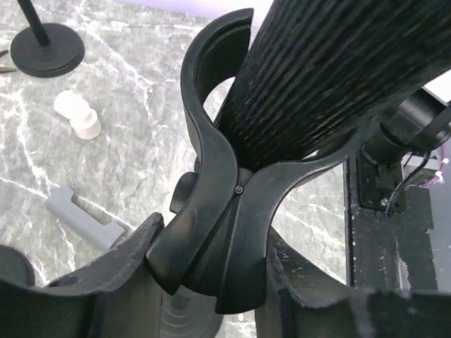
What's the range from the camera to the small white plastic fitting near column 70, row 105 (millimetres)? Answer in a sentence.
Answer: The small white plastic fitting near column 70, row 105 lies at roughly 434 millimetres from the camera.
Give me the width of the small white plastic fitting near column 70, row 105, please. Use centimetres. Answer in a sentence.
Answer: The width of the small white plastic fitting near column 70, row 105 is 3.4 centimetres.
